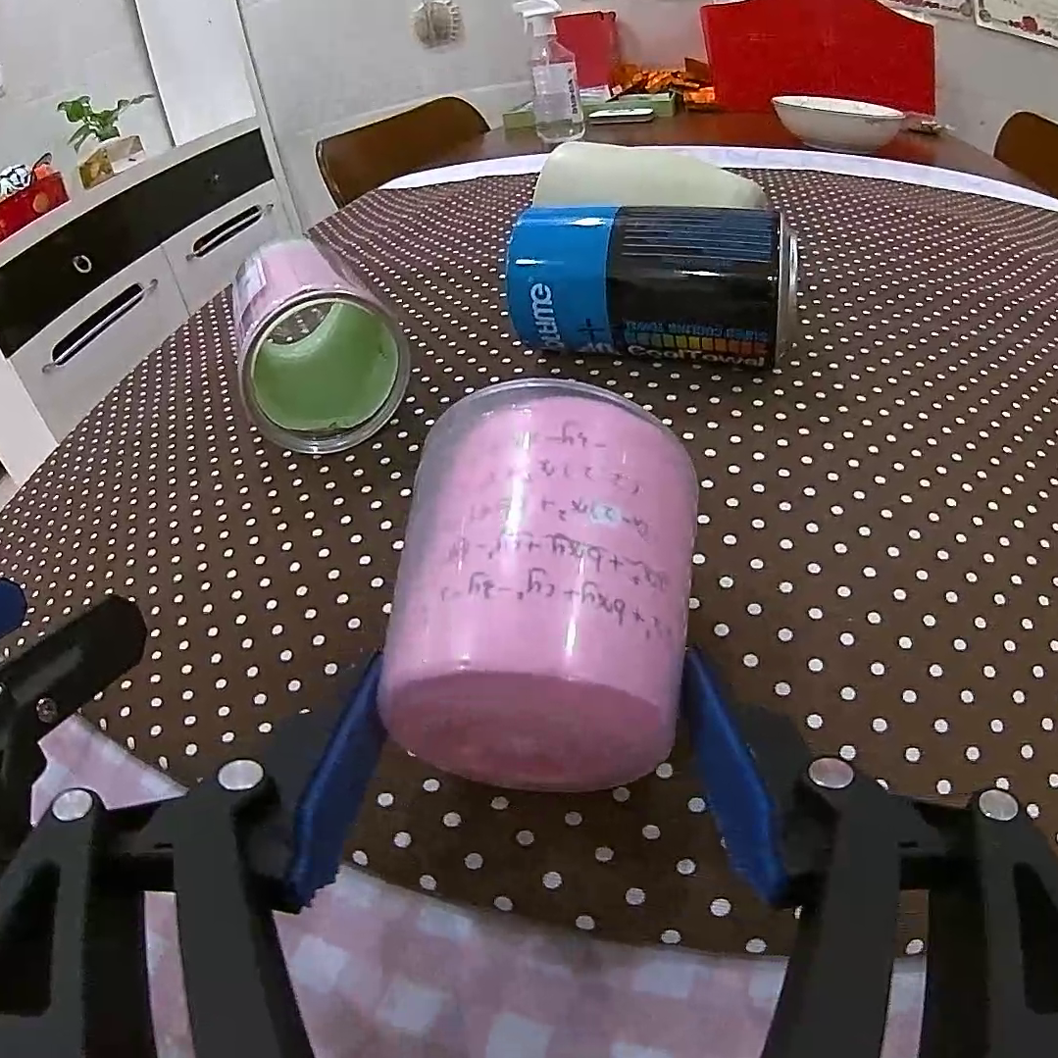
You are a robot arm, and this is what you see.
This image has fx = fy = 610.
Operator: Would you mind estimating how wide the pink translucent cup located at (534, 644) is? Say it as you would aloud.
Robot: fifty-five millimetres
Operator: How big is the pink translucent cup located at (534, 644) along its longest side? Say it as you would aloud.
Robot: eighty-four millimetres
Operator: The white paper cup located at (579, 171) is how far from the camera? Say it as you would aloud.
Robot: two hundred sixty-six millimetres
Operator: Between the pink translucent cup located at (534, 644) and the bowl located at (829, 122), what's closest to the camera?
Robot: the pink translucent cup
